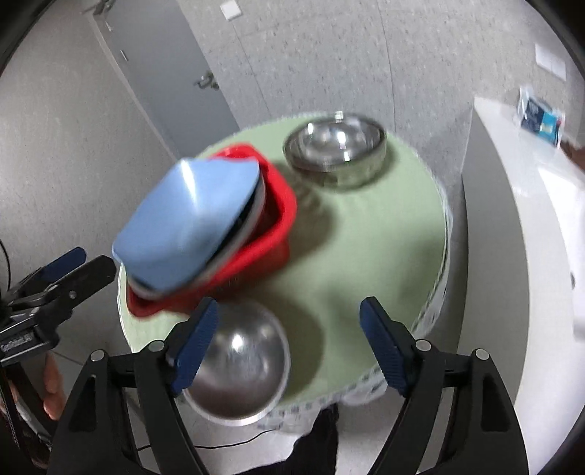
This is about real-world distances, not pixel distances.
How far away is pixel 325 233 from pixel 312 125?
6.85 inches

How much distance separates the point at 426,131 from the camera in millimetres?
698

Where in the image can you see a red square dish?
(280, 208)

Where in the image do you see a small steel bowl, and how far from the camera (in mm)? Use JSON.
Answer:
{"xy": [241, 369], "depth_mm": 187}

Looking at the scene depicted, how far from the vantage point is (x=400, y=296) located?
0.679ft

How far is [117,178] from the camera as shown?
4.227 feet

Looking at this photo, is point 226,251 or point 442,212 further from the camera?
point 442,212

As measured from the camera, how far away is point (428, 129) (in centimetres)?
68.5

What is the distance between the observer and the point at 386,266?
0.23 meters

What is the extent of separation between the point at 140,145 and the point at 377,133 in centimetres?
179.7

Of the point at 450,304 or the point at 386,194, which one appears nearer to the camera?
the point at 386,194

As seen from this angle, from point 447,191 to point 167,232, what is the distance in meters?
1.13

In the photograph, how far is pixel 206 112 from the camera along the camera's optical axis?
1.19 m

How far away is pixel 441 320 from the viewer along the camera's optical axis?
0.88 meters

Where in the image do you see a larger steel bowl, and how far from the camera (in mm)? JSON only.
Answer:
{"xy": [336, 149], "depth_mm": 288}

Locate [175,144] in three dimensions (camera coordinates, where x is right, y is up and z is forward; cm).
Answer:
(-93.8, 81.9, 159.2)

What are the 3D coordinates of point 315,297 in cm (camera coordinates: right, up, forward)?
(2.9, -6.0, 23.3)

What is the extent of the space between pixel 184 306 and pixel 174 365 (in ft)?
0.55

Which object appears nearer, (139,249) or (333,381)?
(333,381)

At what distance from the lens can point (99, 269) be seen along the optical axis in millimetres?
151
